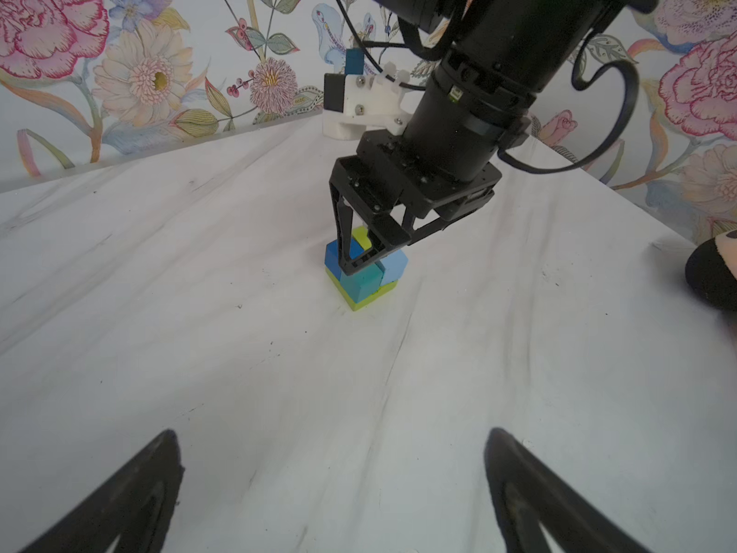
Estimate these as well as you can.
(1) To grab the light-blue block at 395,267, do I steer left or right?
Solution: Right
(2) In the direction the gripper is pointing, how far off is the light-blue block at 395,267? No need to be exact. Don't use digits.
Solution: Twenty-three centimetres
